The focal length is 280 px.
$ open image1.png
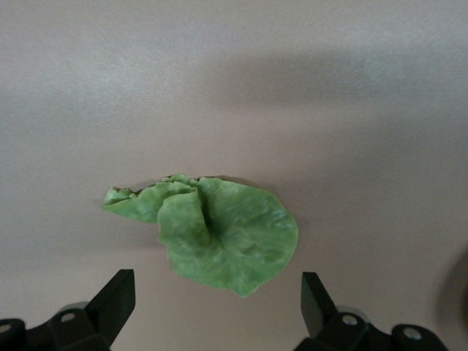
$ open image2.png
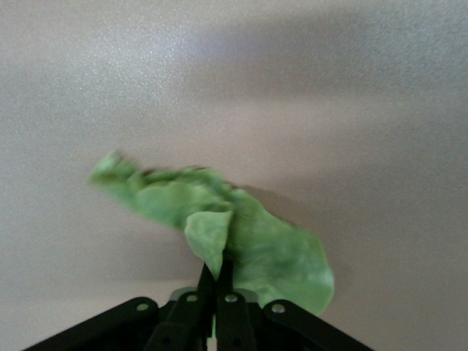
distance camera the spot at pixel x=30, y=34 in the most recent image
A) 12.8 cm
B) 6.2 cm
A)

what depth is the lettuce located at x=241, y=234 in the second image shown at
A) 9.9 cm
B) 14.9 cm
B)

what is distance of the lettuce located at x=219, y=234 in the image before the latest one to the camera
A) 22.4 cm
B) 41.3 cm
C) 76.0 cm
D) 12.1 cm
A)

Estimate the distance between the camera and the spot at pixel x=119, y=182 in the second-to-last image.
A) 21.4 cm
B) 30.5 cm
A)

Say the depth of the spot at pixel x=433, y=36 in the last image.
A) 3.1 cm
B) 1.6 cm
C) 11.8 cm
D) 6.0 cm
C)

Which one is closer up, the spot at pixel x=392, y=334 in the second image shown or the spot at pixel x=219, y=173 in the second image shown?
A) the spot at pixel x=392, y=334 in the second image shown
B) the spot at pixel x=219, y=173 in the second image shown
B)

